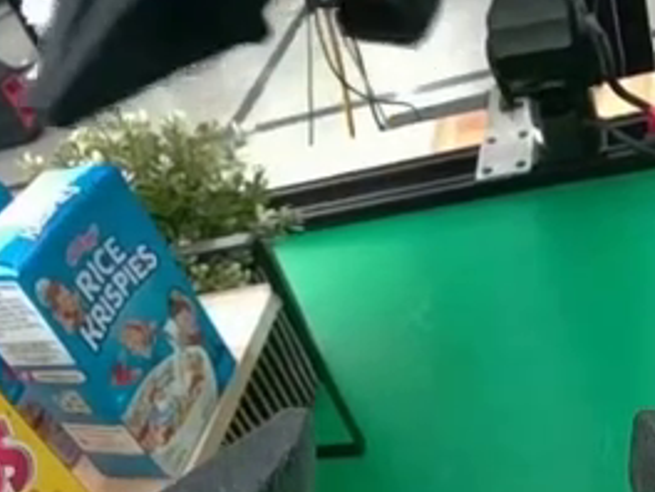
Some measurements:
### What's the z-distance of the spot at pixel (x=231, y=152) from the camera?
~20.7 in

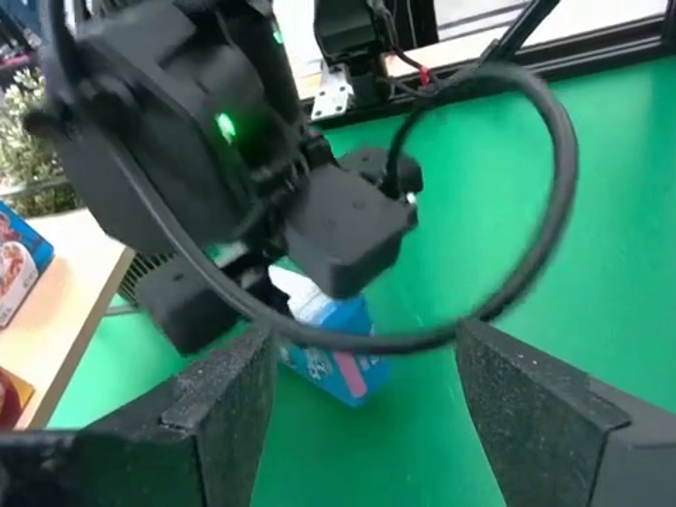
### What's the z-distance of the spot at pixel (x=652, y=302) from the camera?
~13.6 in

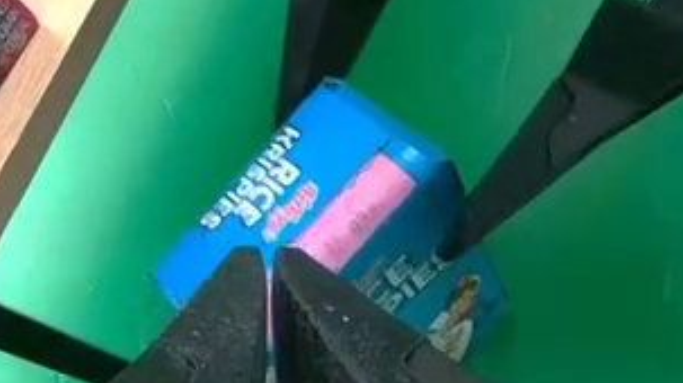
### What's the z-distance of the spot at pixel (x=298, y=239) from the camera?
~6.8 in

